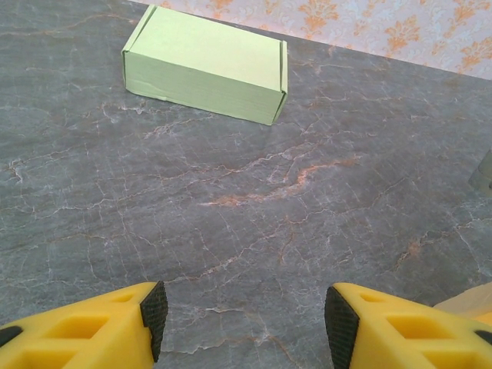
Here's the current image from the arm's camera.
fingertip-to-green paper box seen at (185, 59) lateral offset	Left 5.6 centimetres.
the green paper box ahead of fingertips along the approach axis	22.7 centimetres.
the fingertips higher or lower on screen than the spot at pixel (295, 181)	Lower.
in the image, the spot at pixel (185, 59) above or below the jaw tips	Above.
